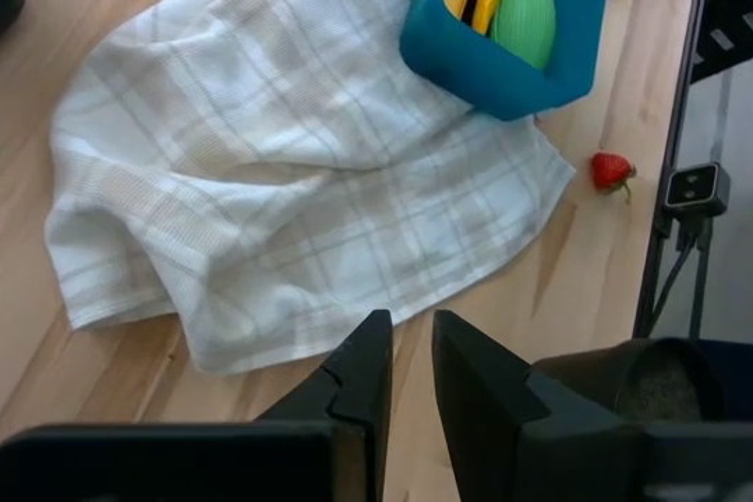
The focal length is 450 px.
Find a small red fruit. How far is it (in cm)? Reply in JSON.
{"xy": [612, 168], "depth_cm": 40.8}
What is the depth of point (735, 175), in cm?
232.1
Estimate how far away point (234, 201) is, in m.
0.221
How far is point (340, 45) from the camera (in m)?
0.286
